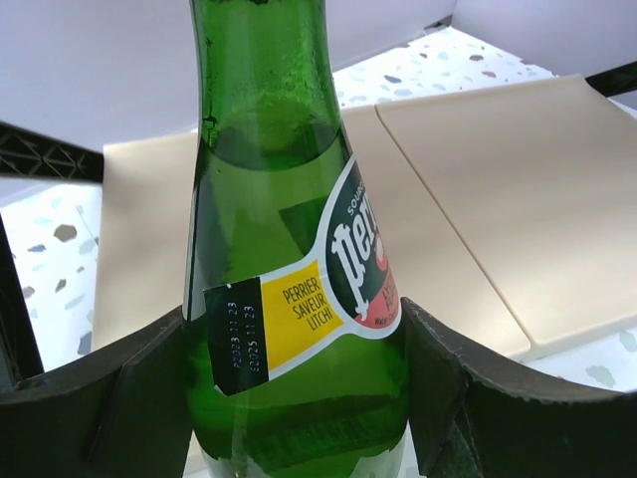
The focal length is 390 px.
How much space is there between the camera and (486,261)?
0.25 meters

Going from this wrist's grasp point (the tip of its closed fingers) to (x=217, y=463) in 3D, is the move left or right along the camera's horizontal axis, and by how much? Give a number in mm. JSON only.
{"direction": "left", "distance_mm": 18}

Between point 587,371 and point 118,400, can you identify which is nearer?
point 118,400

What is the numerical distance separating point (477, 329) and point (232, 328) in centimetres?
17.4

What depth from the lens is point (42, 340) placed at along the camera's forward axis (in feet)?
0.76

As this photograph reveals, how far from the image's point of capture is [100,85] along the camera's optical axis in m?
0.33

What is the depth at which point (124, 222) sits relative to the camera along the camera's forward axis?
259mm

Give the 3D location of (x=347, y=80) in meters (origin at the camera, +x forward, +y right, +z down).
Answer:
(0.431, 0.026, -0.181)

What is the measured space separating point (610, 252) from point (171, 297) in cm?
28.0

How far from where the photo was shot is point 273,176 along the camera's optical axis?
0.08 m

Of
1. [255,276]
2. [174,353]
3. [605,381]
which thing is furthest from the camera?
[605,381]

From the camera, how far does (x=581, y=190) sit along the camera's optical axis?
0.953ft

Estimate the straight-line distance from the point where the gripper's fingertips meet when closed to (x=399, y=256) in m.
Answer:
0.12

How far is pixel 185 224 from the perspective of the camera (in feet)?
0.85

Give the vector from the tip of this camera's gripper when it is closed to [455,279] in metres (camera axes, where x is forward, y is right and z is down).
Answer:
(0.089, 0.088, -0.002)

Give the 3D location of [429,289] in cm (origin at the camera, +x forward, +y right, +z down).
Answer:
(23.2, 6.3, 2.8)

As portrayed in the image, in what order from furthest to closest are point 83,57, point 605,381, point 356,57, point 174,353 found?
1. point 356,57
2. point 83,57
3. point 605,381
4. point 174,353

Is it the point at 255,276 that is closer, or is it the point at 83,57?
the point at 255,276

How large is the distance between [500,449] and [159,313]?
196mm

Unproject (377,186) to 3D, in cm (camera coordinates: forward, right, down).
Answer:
(28.8, 3.9, -4.1)

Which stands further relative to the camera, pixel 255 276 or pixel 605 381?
pixel 605 381

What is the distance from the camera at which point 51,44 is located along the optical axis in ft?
0.94

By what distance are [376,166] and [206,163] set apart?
0.24m

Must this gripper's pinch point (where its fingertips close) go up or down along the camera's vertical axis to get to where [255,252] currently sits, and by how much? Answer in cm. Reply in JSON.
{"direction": "up", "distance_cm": 2.2}

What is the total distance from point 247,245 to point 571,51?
0.54 meters

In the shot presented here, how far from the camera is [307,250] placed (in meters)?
0.08

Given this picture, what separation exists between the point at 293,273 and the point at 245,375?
0.080 feet
